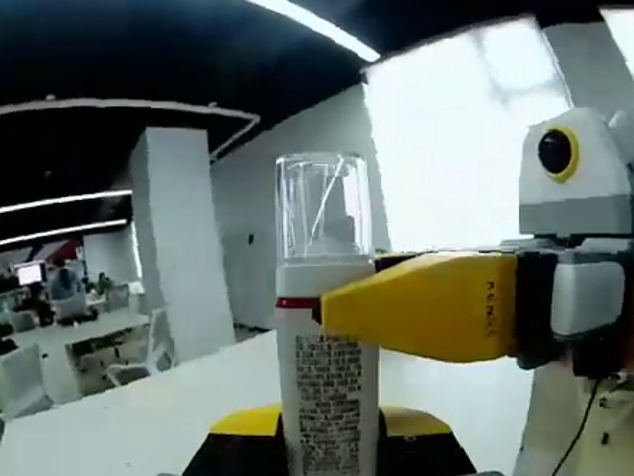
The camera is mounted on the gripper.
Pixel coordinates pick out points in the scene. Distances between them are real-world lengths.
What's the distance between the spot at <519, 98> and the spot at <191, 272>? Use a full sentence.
The estimated distance from the spot at <191, 272> to the spot at <519, 98> is 3327 mm.
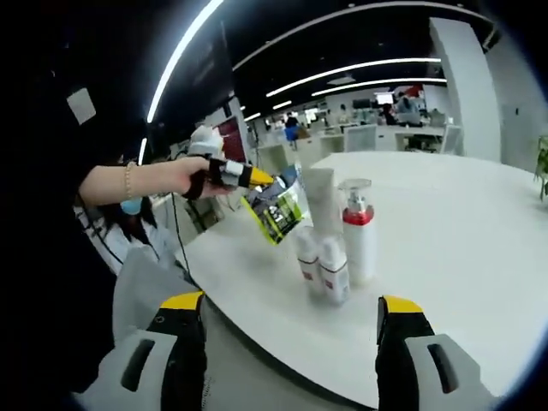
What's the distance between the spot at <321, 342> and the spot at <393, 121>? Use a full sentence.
The estimated distance from the spot at <393, 121> to the spot at <321, 342> is 4067 mm.
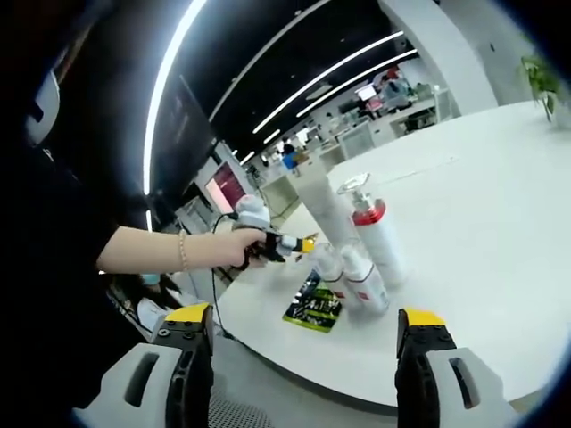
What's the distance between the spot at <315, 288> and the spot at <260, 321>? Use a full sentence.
The estimated distance from the spot at <260, 321> to the spot at <315, 288> is 142 mm.
